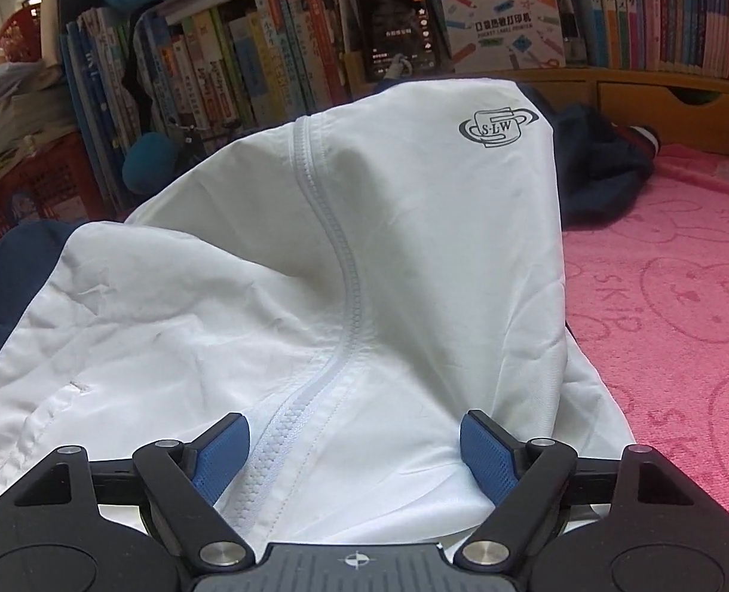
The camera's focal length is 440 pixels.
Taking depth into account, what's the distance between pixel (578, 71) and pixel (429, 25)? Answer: ~15.9 cm
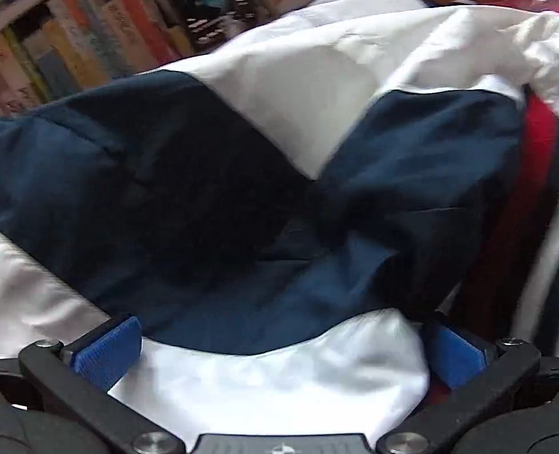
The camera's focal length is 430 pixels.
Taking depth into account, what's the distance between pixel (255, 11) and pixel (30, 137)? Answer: ~32.1 cm
